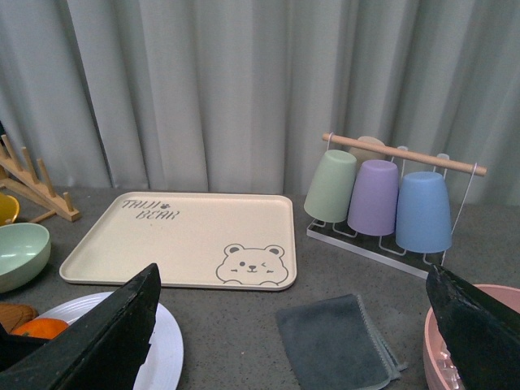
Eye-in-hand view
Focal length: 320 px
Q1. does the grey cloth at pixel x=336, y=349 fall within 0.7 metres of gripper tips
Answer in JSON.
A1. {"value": true}

